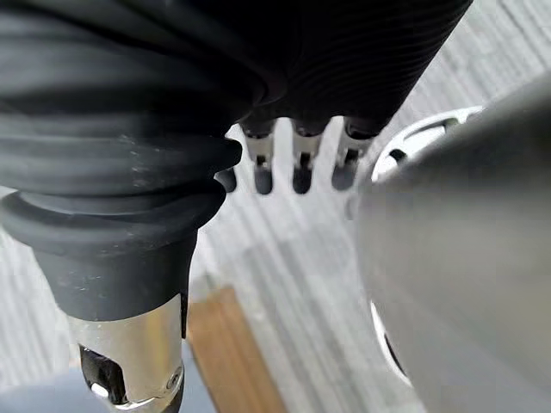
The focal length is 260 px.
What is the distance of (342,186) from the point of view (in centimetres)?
19.0

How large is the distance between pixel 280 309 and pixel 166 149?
0.648 metres

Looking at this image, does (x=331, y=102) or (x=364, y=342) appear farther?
(x=364, y=342)

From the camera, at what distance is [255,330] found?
0.675 metres

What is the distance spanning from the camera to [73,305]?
0.064 meters

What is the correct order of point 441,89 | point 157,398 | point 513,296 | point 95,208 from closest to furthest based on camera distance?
point 95,208 → point 157,398 → point 513,296 → point 441,89

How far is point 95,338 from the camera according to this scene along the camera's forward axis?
0.224 ft

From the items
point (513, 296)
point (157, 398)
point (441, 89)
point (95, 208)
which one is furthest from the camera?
point (441, 89)

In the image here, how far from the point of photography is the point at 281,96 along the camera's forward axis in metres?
0.082

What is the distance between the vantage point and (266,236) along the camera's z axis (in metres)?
0.657

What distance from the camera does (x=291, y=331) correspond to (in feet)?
2.129

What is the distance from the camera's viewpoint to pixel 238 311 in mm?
678

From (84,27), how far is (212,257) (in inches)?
27.08

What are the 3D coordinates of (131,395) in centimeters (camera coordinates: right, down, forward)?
(-4.1, 5.3, 7.9)

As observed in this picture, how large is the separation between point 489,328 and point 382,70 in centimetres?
13.8

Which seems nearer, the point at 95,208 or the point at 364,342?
the point at 95,208

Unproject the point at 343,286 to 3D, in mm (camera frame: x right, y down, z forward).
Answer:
(171, 155, 608)

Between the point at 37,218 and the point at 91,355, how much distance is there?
0.134ft

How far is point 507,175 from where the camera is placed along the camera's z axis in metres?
0.117

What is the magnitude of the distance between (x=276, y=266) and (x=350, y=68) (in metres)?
0.601

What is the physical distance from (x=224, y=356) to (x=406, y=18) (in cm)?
73.6

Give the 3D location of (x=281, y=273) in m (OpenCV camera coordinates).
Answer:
(0.031, 0.135, 0.651)

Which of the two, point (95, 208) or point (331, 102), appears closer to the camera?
point (95, 208)
